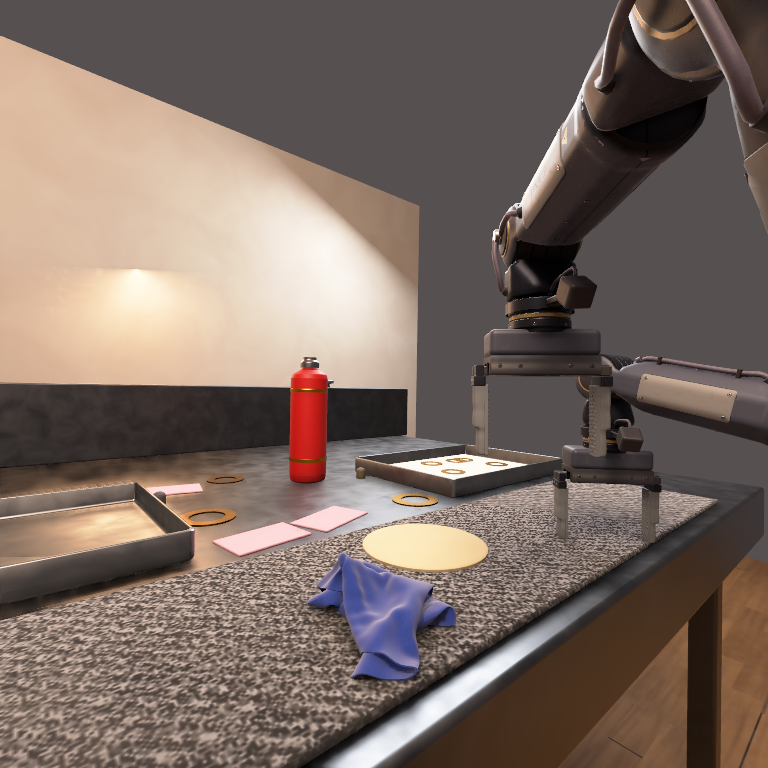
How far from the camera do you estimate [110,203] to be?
1.991 meters

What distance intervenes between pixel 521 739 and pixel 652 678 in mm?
1612

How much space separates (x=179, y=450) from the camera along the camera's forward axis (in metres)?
1.376

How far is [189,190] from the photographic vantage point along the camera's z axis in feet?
7.269

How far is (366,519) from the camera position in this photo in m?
0.730

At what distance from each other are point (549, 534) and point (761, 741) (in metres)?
1.314

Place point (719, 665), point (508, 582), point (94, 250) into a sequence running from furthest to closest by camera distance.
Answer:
point (94, 250)
point (719, 665)
point (508, 582)

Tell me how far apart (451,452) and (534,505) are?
0.577 metres

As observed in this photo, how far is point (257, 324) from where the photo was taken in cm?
245.9

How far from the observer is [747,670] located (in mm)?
1562

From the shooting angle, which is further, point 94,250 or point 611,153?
point 94,250

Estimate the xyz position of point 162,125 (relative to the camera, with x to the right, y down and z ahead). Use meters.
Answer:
(-1.097, -1.280, 2.131)

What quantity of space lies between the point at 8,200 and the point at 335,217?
1638 mm

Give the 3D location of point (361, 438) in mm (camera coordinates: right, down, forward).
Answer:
(-97, 235, 1855)

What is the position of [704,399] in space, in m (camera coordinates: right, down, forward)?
(0.369, 0.018, 0.495)

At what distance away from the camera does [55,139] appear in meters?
1.858

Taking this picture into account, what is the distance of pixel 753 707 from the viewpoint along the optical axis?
1378mm

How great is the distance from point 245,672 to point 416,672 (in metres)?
0.128

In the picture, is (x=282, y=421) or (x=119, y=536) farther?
(x=282, y=421)

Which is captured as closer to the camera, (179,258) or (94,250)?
(94,250)

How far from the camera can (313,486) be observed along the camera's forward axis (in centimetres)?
96.3

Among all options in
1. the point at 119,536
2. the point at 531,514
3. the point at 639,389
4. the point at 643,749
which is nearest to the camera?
the point at 639,389

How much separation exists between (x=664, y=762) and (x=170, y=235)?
8.970ft
